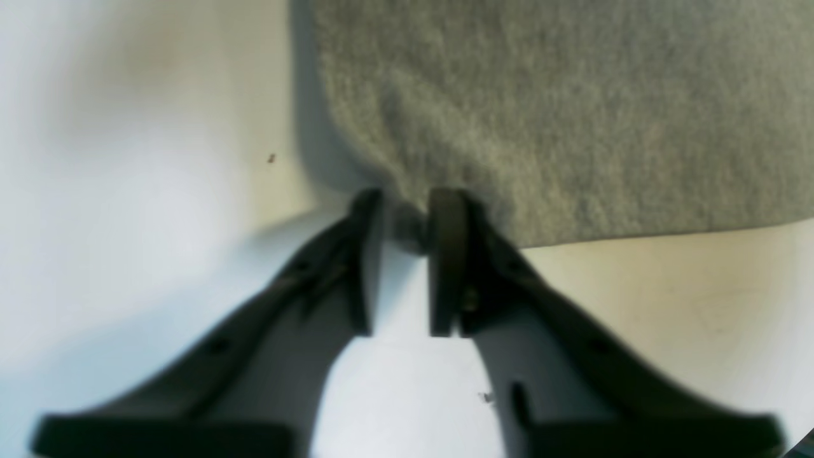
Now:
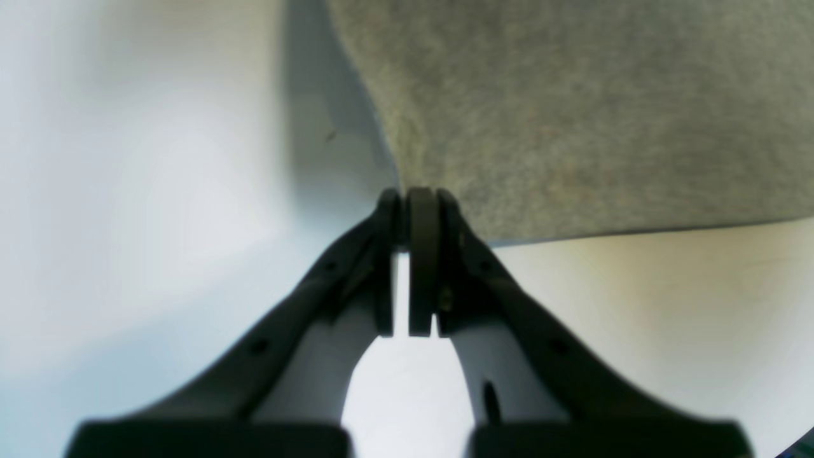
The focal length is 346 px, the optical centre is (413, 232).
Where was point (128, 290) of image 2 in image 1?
[31, 332]
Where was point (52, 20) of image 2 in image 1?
out of view
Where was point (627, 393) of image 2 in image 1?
on the gripper
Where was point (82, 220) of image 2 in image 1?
out of view
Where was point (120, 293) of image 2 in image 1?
[21, 336]
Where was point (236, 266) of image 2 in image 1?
[164, 305]
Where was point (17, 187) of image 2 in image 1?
out of view
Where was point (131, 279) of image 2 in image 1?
[34, 320]
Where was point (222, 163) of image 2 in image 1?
[149, 187]
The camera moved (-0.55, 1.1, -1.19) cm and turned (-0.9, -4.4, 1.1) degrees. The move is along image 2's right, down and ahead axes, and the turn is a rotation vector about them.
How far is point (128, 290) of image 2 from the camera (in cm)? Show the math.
Same point in image 1: (31, 332)
Lens distortion: too large to triangulate
Depth: about 13.2 cm
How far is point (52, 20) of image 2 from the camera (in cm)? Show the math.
Same point in image 1: out of view, so can't triangulate
Depth: about 12.1 cm
